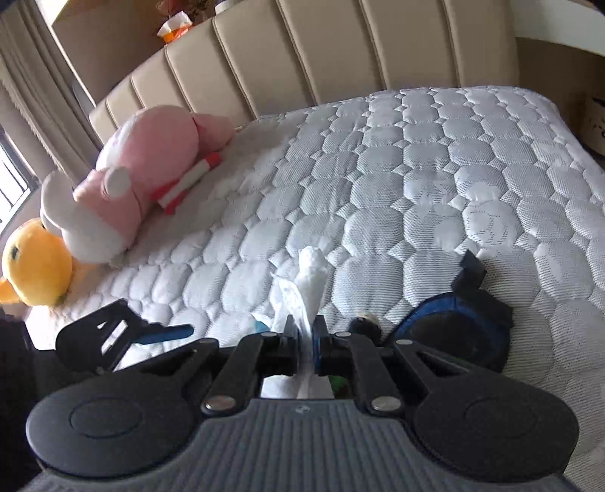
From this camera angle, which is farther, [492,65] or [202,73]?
[202,73]

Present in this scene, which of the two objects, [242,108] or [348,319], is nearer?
[348,319]

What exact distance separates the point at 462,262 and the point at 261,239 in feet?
0.803

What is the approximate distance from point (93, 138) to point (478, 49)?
201.2cm

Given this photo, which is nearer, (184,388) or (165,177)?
(184,388)

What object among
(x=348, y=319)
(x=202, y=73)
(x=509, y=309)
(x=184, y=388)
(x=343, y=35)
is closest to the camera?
(x=184, y=388)

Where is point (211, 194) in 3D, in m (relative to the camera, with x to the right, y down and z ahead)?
(-0.171, -0.116, 0.502)

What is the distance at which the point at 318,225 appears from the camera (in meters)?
0.346

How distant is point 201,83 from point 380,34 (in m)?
0.499

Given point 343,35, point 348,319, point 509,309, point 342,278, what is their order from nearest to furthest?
point 509,309
point 348,319
point 342,278
point 343,35

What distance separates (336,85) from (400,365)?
686 mm

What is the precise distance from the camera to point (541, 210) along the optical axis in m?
0.231

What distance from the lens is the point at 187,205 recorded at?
51.0 centimetres

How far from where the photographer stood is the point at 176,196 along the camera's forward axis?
52.3cm

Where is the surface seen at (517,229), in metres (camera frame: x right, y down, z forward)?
(0.227, -0.028, 0.233)

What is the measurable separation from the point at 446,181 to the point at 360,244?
0.144m

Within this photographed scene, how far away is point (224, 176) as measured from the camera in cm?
52.4

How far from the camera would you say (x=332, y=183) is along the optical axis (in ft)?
1.278

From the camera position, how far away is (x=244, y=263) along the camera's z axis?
35.1 cm

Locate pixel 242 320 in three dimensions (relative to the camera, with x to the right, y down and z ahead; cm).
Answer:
(-6.5, 6.9, 29.5)

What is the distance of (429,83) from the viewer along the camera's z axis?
0.518m

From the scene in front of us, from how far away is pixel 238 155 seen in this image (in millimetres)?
568

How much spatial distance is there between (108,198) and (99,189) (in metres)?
0.038
